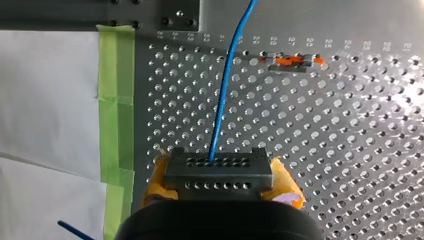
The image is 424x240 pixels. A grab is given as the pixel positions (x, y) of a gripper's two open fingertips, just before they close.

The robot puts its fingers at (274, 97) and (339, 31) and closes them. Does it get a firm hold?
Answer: Yes

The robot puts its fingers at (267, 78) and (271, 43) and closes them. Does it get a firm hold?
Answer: Yes

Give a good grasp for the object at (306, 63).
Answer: [[290, 82], [292, 41]]

